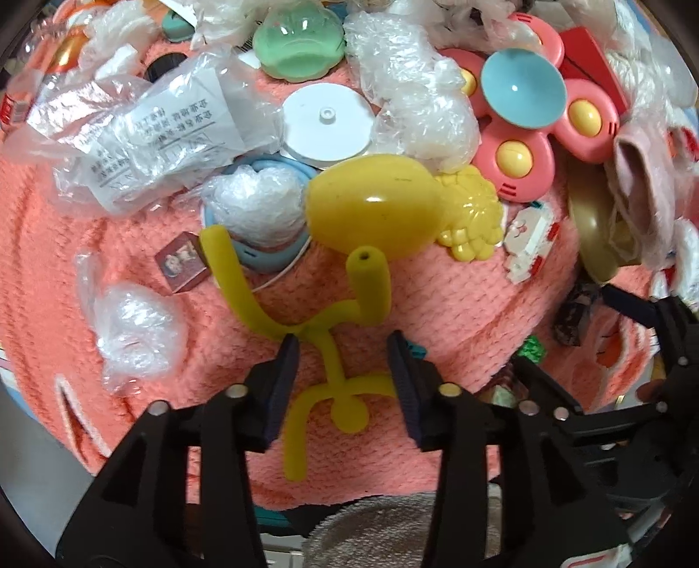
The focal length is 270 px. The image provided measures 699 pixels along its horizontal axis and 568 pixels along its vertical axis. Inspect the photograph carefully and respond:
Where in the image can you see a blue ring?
[264,259]

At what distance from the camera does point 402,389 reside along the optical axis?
8.4 cm

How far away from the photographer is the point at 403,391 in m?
0.083

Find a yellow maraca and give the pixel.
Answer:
(376,210)

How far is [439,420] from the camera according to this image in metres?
0.067

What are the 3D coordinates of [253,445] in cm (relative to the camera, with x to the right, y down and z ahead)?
(-2.6, 4.7, 6.1)

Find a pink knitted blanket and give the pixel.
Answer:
[437, 306]

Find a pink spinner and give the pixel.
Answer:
[540, 161]

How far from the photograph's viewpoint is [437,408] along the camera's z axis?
0.231 feet

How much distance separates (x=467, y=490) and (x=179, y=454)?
3.00 inches

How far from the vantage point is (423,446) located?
2.48 inches

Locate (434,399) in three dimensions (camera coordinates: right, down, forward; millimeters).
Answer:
(27, 37, 73)

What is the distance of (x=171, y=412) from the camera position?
0.062m

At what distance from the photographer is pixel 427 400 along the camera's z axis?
2.88 inches

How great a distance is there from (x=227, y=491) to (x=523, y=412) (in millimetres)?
81

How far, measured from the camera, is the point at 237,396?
70 millimetres

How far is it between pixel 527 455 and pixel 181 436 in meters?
0.097
